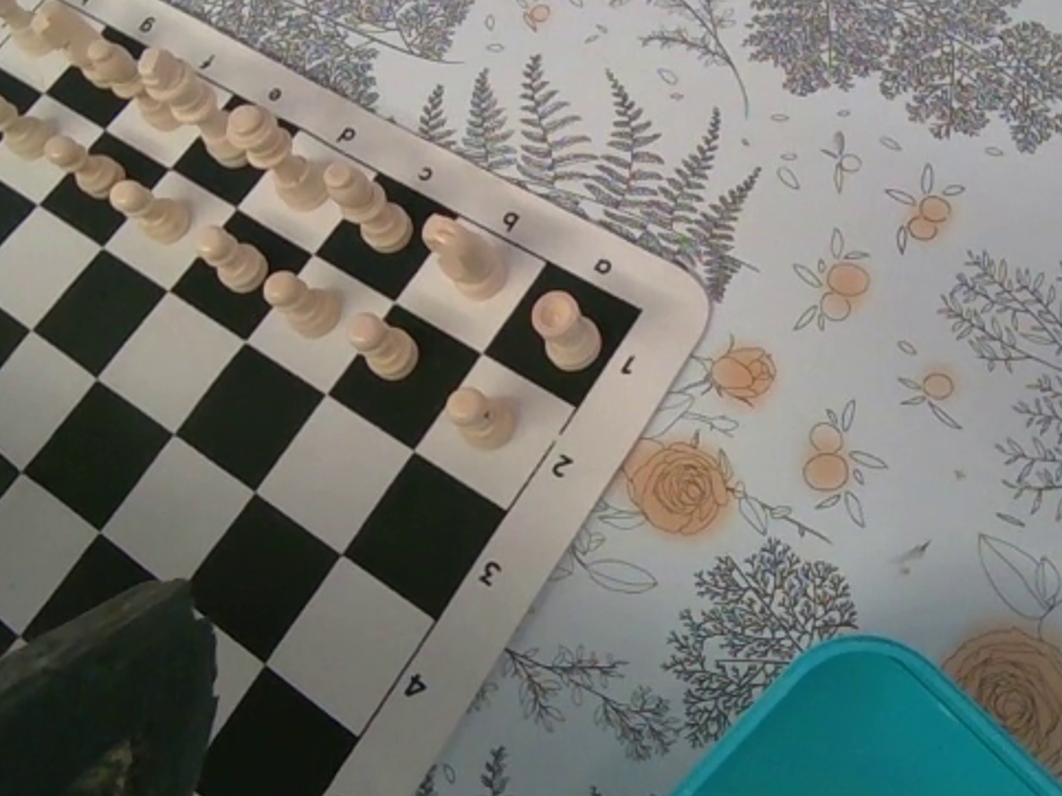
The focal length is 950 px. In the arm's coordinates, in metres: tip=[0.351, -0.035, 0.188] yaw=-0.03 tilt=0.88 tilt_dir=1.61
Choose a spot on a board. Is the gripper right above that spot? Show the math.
Board: at (27, 425)
Where the gripper would land: (727, 694)
Error right in the image ~ -0.234 m
Error up in the image ~ 0.082 m
Image right, in the arm's axes = (cos(yaw), sin(yaw)) = (cos(-0.03), sin(-0.03)) = (1.000, -0.030)
Image up, in the arm's axes = (-sin(yaw), cos(yaw)) = (0.030, 1.000)
Move = error right * image right + error up * image up = -0.234 * (1.000, -0.030) + 0.082 * (0.030, 1.000) = (-0.232, 0.089) m
Goal = tip + move = (0.351, -0.035) + (-0.232, 0.089) = (0.119, 0.054) m
Length of the move = sqrt((-0.232)**2 + 0.089**2) = 0.248 m
Lined up (within 0.02 m)? 0.248 >= 0.02, so no
